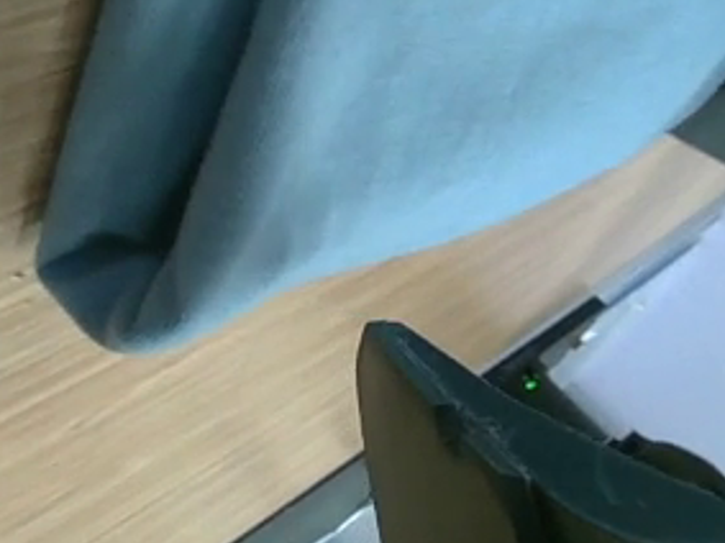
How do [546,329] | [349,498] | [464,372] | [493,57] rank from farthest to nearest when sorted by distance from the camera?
[546,329]
[349,498]
[493,57]
[464,372]

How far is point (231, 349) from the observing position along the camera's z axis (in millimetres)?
264

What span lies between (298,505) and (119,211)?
374mm

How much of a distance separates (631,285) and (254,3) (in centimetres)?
66.9

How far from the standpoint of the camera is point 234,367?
277 millimetres

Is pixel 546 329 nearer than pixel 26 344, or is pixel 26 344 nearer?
pixel 26 344

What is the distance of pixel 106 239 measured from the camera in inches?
5.90

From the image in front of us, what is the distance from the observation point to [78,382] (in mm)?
210

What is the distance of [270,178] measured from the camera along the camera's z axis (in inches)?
5.33

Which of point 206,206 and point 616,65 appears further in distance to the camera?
point 616,65

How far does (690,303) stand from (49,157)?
81.7cm

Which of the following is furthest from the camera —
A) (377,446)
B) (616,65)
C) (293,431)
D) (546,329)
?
(546,329)

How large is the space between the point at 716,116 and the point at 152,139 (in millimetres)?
236

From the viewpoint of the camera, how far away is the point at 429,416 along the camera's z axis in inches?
4.48

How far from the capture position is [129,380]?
0.229m

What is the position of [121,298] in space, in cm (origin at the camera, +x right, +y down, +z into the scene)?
(-3.5, 0.4, 14.6)

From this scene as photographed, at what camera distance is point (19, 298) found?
165mm

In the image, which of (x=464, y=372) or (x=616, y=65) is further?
(x=616, y=65)

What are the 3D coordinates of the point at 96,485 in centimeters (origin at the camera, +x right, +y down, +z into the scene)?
(-7.2, 5.8, 26.9)

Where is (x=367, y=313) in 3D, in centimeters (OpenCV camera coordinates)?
(0.1, 1.3, 33.4)

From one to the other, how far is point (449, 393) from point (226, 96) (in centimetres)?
5.1

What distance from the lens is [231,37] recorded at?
0.420 feet

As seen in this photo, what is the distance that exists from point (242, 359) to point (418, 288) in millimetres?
96
